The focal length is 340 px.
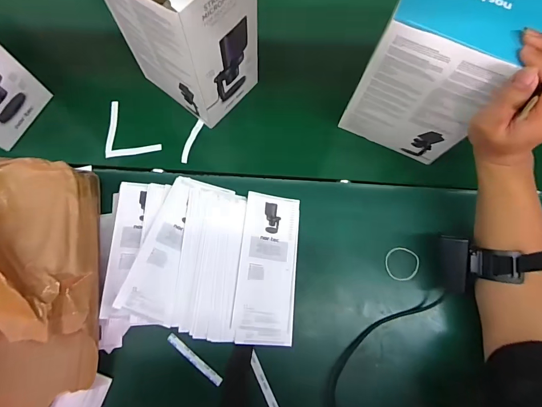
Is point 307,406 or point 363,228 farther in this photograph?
point 363,228

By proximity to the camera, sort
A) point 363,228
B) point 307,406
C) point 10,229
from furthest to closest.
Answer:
point 363,228
point 307,406
point 10,229

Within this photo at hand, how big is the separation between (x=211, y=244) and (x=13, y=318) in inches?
8.95

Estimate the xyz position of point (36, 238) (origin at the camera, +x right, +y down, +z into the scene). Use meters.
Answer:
(-0.270, 0.040, 0.384)

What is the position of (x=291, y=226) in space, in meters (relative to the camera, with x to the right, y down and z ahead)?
(0.028, 0.033, 0.484)

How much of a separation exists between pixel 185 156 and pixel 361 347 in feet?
1.196

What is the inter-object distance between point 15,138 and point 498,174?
674 mm

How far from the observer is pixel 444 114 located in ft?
1.320

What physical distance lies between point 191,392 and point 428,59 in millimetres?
470

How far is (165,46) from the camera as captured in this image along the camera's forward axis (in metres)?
0.390

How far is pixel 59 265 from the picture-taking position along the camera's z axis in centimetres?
38.7

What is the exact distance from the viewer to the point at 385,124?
1.574ft

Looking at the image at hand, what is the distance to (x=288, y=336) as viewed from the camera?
44.7 cm

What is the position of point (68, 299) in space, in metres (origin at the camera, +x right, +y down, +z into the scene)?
(-0.232, 0.110, 0.386)

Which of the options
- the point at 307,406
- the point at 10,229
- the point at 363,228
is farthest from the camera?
the point at 363,228

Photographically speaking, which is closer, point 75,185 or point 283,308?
point 75,185

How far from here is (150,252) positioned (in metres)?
0.434

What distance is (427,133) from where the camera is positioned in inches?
17.74

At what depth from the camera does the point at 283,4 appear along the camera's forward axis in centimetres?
66.7

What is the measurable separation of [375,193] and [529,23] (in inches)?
10.23

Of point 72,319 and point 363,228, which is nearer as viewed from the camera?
point 72,319

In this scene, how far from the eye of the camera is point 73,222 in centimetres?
39.8

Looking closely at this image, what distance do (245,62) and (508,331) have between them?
470mm
